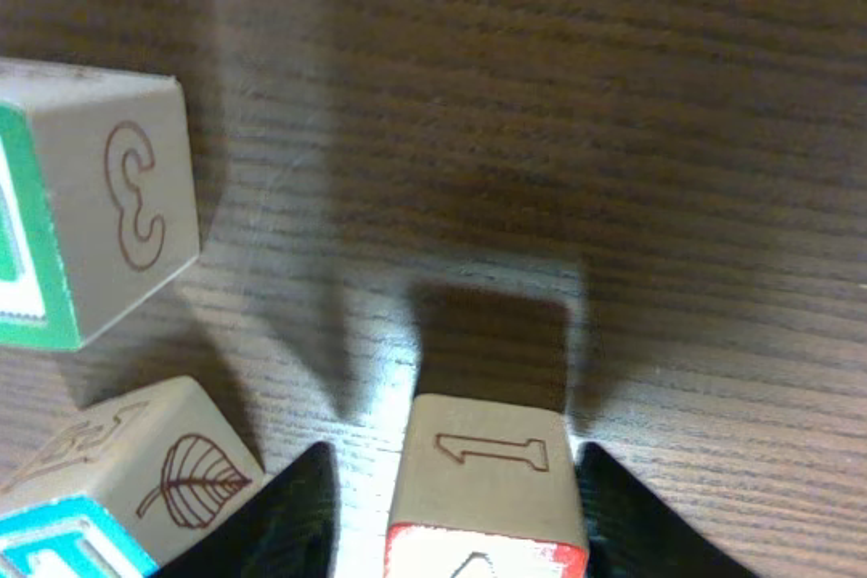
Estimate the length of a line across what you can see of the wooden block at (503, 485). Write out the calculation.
Actual size ≈ 2.8 cm
Edges: (397, 485), (575, 485)
Size in the image = 575 − 397 = 178 px
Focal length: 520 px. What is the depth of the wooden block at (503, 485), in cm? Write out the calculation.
Distance from the camera = focal length × actual size / size in the image = 520 × 2.8 / 178 = 8.2 cm
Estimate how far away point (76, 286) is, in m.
0.061
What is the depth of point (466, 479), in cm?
8.1
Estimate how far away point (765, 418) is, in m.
0.097
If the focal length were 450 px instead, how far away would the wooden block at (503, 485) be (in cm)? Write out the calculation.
Distance from the camera = focal length × actual size / size in the image = 450 × 2.8 / 178 = 7.1 cm
